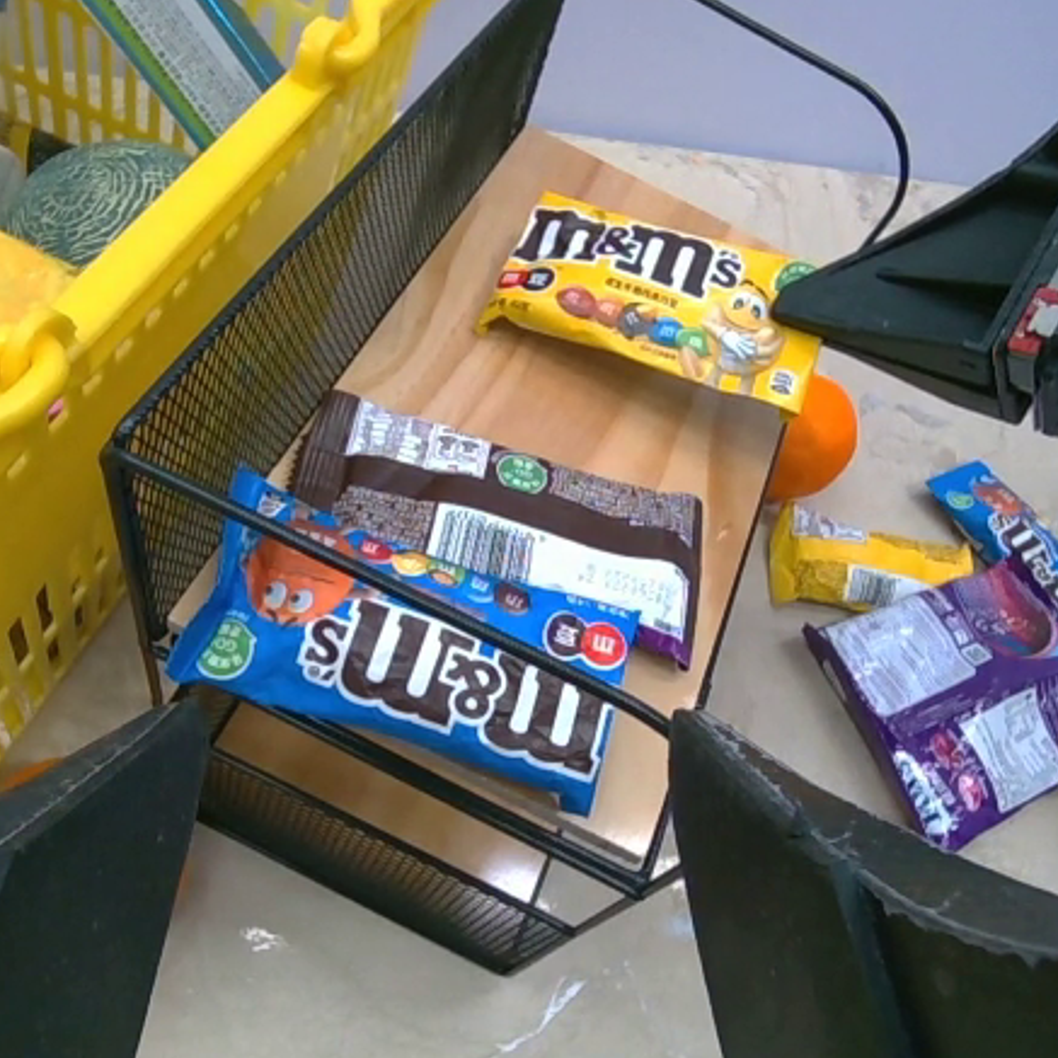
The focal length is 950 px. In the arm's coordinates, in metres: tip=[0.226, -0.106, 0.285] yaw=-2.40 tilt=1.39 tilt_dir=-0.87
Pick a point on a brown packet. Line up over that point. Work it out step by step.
Brown packet: pixel (507, 507)
Going straight down, the gripper lands at: (299, 985)
Offset right in the image ≈ 0.038 m
Offset up in the image ≈ 0.113 m
Image right, in the arm's axes = (cos(yaw), sin(yaw)) = (cos(-2.40), sin(-2.40)) = (-0.737, -0.675)
Image up, in the arm's axes = (-sin(yaw), cos(yaw)) = (0.675, -0.737)
Move = offset right * image right + offset up * image up = 0.038 * (-0.737, -0.675) + 0.113 * (0.675, -0.737) = (0.048, -0.109) m
New position = tip + move = (0.226, -0.106) + (0.048, -0.109) = (0.274, -0.215) m
Distance to move = sqrt(0.048^2 + (-0.109)^2) = 0.119 m
Lined up before the move (within 0.02 m)? 0.119 >= 0.02, so no
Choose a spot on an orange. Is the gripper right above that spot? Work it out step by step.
Orange: pixel (814, 434)
Going straight down, the gripper lands at: (299, 985)
Offset right in the image ≈ 0.246 m
Offset up in the image ≈ 0.275 m
Image right, in the arm's axes = (cos(yaw), sin(yaw)) = (cos(-2.40), sin(-2.40)) = (-0.737, -0.675)
Image up, in the arm's axes = (-sin(yaw), cos(yaw)) = (0.675, -0.737)
Move = offset right * image right + offset up * image up = 0.246 * (-0.737, -0.675) + 0.275 * (0.675, -0.737) = (0.004, -0.369) m
New position = tip + move = (0.226, -0.106) + (0.004, -0.369) = (0.230, -0.475) m
Distance to move = sqrt(0.004^2 + (-0.369)^2) = 0.369 m
Lined up (within 0.02 m)? 0.369 >= 0.02, so no
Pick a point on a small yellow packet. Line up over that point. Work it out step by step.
Small yellow packet: pixel (858, 562)
Going straight down, the gripper lands at: (299, 985)
Offset right in the image ≈ 0.288 m
Offset up in the image ≈ 0.226 m
Image right, in the arm's axes = (cos(yaw), sin(yaw)) = (cos(-2.40), sin(-2.40)) = (-0.737, -0.675)
Image up, in the arm's axes = (-sin(yaw), cos(yaw)) = (0.675, -0.737)
Move = offset right * image right + offset up * image up = 0.288 * (-0.737, -0.675) + 0.226 * (0.675, -0.737) = (-0.060, -0.361) m
New position = tip + move = (0.226, -0.106) + (-0.060, -0.361) = (0.166, -0.467) m
Distance to move = sqrt((-0.060)^2 + (-0.361)^2) = 0.366 m
Lined up before the move (within 0.02 m)? 0.366 >= 0.02, so no
